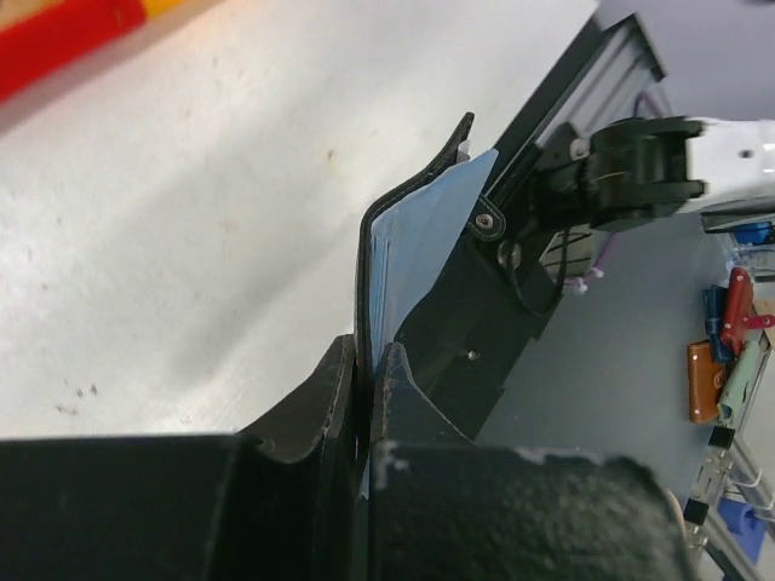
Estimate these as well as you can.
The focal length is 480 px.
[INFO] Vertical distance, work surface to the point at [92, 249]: 0 in
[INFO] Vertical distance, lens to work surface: 13 in
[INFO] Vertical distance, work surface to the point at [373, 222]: 8 in
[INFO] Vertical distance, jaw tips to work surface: 8 in
